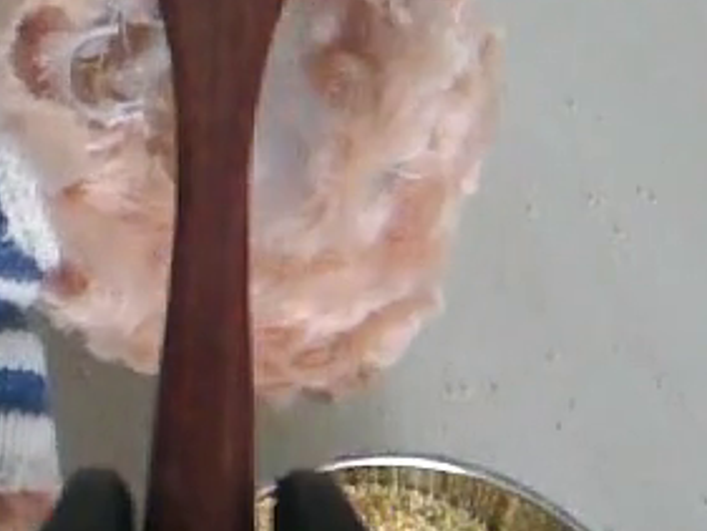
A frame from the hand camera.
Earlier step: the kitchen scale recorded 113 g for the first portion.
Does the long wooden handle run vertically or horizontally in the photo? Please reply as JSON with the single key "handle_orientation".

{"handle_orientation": "vertical"}

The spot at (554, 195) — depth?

0.384 m

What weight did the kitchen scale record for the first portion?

113 g

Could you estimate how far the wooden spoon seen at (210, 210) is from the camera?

0.118 m

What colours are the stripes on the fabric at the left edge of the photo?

The stripes on the fabric are blue and white.

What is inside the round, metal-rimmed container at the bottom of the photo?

Small yellowish grains

